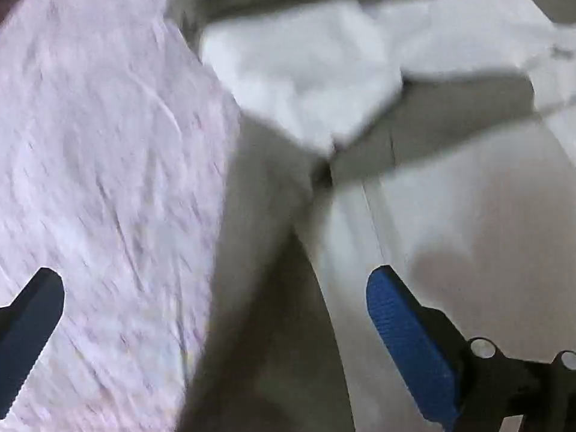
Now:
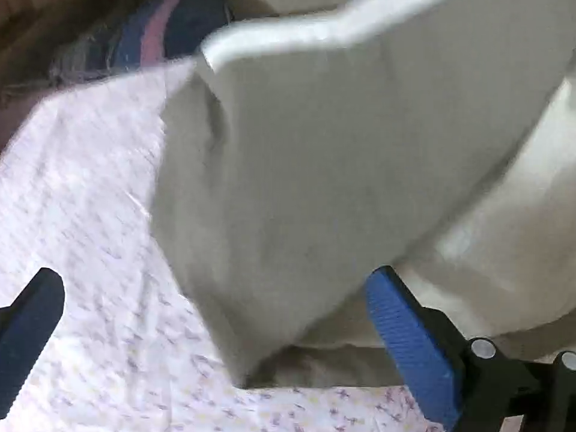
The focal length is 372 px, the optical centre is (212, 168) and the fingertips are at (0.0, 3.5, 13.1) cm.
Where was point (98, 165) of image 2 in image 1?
[96, 46]
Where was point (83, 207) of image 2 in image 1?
[80, 86]
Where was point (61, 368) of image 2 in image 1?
[59, 254]
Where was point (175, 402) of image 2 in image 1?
[187, 289]
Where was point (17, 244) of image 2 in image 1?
[7, 128]
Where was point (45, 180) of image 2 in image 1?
[37, 62]
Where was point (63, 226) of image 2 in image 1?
[59, 106]
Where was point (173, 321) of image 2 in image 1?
[182, 201]
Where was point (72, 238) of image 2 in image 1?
[69, 117]
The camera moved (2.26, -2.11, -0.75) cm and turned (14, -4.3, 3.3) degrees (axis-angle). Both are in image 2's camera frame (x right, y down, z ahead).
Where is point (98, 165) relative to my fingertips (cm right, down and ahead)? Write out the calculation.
Same point in image 1: (96, 46)
Lens distortion: too large to triangulate
Depth by eye ≈ 32.8 cm
Right of the camera ≈ -10.4 cm
Down from the camera ≈ -0.3 cm
Offset = (right, down, depth) - fingertips = (-10.4, -0.3, 32.8) - (0.0, 3.5, 13.1) = (-10.4, -3.8, 19.7) cm
Would the fingertips close on that exact spot? no
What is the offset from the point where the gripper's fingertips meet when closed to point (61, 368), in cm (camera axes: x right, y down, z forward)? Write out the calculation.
Same point in image 1: (59, 254)
Lens distortion: too large to triangulate
Depth by eye ≈ 18.1 cm
Right of the camera ≈ -8.8 cm
Down from the camera ≈ 11.7 cm
Offset = (right, down, depth) - fingertips = (-8.8, 11.7, 18.1) - (0.0, 3.5, 13.1) = (-8.8, 8.2, 5.0) cm
Would the fingertips close on that exact spot? no
